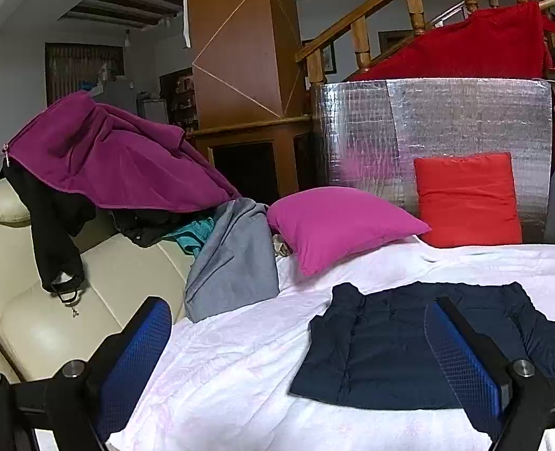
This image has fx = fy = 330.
The camera is separated from point (304,175) by one hundred thirty centimetres.
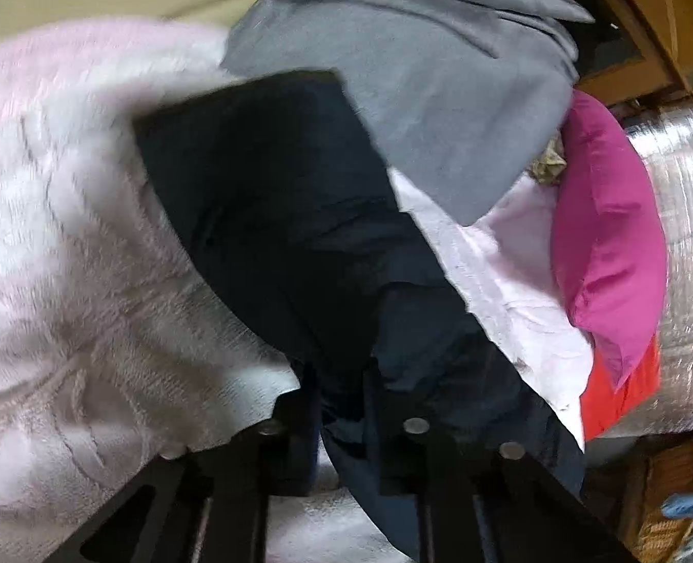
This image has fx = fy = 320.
The camera is separated from point (497,123) by twenty-two centimetres.
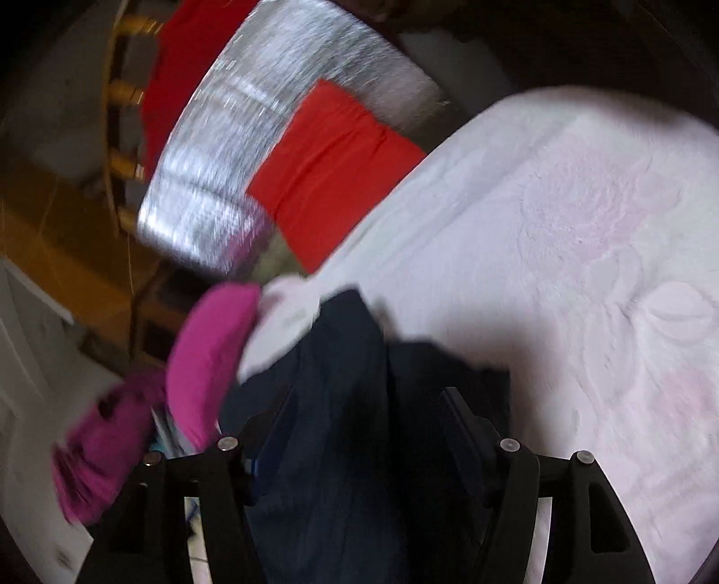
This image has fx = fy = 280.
The camera is separated from point (367,263) by forty centimetres.
